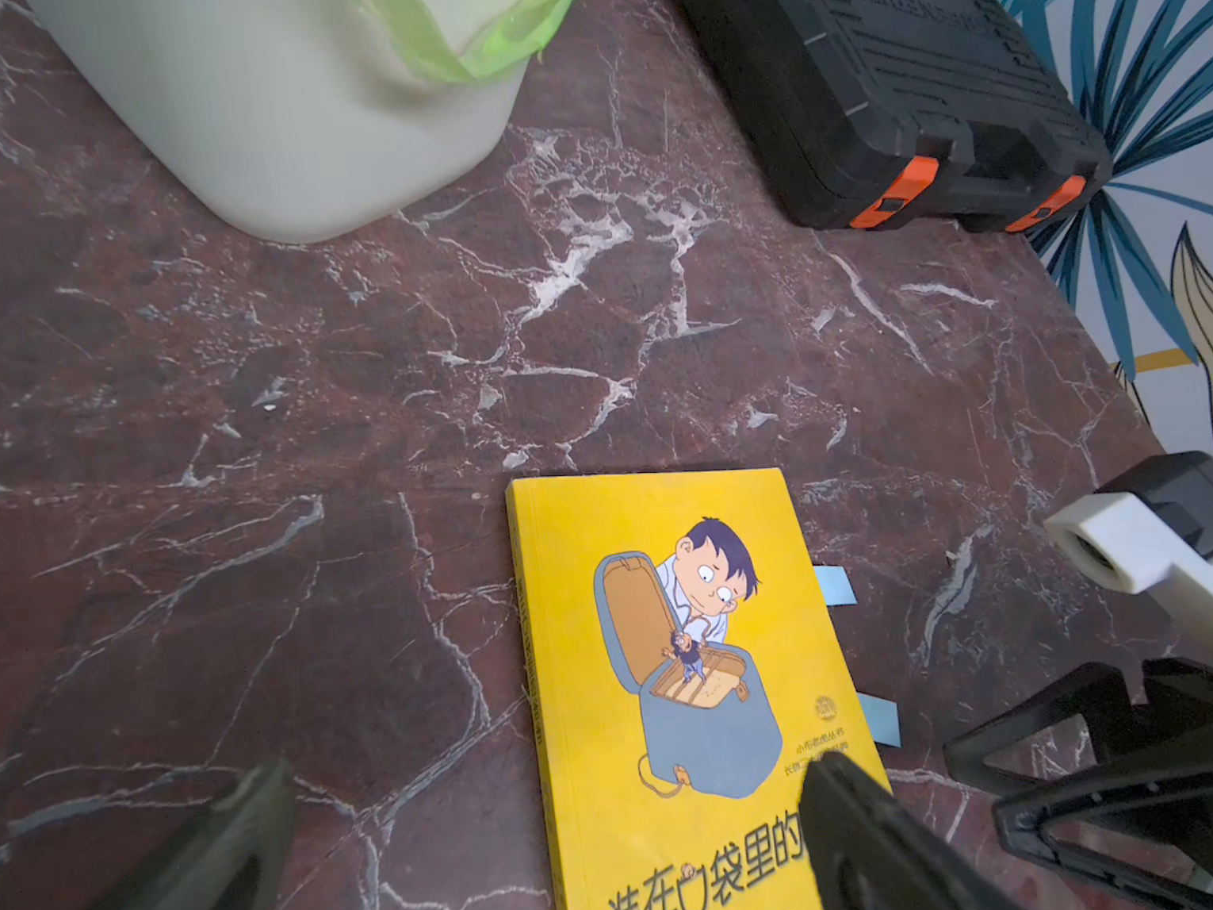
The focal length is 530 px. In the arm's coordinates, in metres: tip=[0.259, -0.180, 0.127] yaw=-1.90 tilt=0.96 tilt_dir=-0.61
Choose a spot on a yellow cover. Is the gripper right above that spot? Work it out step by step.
Yellow cover: at (678, 750)
Going straight down, the gripper lands at: (426, 758)
Gap right in the picture ≈ 0.095 m
Gap up in the picture ≈ 0.002 m
Picture right, in the arm's axes = (cos(yaw), sin(yaw)) = (cos(-1.90), sin(-1.90)) = (-0.323, -0.946)
Picture up, in the arm's axes = (-sin(yaw), cos(yaw)) = (0.946, -0.323)
Move = gap right × picture right + gap up × picture up = 0.095 × (-0.323, -0.946) + 0.002 × (0.946, -0.323) = (-0.029, -0.091) m
Goal = tip + move = (0.259, -0.180) + (-0.029, -0.091) = (0.230, -0.271) m
Distance to move = √((-0.029)² + (-0.091)²) = 0.096 m
Lined up (within 0.02 m)? 0.096 ≥ 0.02, so no
